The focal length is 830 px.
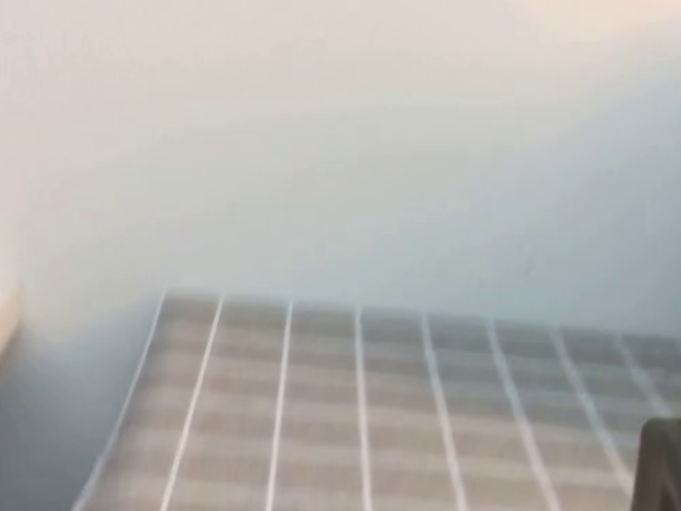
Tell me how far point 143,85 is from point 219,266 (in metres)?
0.124

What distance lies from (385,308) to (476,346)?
70mm

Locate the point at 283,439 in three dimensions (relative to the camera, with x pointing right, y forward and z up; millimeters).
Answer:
(-29, 430, -95)

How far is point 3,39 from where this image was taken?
48.9cm

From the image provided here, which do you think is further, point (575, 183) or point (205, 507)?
point (575, 183)

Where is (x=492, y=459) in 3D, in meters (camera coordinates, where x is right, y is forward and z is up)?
(0.079, 0.434, -0.107)

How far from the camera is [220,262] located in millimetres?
551

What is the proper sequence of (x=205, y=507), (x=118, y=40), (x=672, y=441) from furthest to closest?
(x=118, y=40) > (x=205, y=507) > (x=672, y=441)

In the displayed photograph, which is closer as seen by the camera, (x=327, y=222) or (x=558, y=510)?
(x=558, y=510)

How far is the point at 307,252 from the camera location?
1.813 ft

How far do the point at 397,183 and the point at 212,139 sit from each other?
0.120 m

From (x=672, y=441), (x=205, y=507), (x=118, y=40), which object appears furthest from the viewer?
(x=118, y=40)

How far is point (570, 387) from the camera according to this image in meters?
0.512

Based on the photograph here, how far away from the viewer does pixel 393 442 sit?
0.439 metres

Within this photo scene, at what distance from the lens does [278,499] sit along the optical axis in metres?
0.388

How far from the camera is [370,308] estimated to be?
22.56 inches

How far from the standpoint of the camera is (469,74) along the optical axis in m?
0.514

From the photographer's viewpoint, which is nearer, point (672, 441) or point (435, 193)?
point (672, 441)

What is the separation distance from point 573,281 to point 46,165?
13.87 inches

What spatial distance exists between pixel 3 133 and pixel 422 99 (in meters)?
0.252

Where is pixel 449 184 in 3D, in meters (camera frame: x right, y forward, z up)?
(0.071, 0.541, 0.046)

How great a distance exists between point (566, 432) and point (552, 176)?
0.173 metres

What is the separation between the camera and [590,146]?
54.1cm
